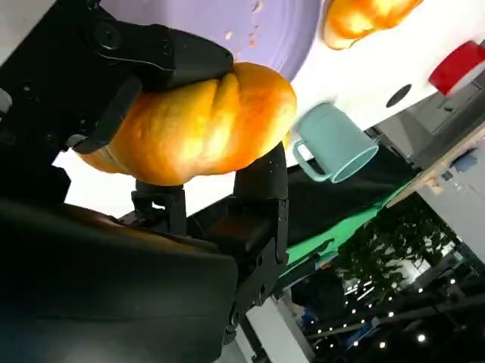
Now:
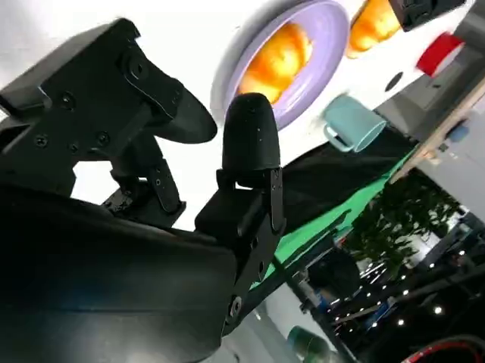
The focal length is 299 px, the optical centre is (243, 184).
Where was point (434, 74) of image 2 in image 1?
[449, 93]
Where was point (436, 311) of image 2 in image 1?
[420, 338]
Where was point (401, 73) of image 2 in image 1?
[409, 86]
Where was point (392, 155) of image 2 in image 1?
[389, 182]
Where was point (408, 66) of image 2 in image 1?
[419, 78]
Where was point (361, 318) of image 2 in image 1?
[343, 335]
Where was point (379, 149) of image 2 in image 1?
[375, 173]
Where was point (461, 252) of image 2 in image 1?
[452, 281]
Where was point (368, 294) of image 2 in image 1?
[353, 311]
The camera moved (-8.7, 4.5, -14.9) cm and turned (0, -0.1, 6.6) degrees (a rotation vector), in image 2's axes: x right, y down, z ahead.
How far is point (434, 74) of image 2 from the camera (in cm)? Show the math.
In image 1: (449, 93)
Lens distortion: small
Without the rotation = (449, 93) rotated by (0, 0.1, -6.6) degrees = (438, 70)
Parallax in x = 438 − 434 = 4 px, too small to triangulate
Estimated depth ≈ 72.6 cm
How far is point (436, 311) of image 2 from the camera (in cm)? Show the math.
In image 1: (420, 338)
Lens distortion: small
Without the rotation = (420, 338) rotated by (0, 0.1, -6.6) degrees = (437, 317)
Parallax in y = 317 − 311 = 6 px, too small to triangulate
Estimated depth ≈ 512.6 cm
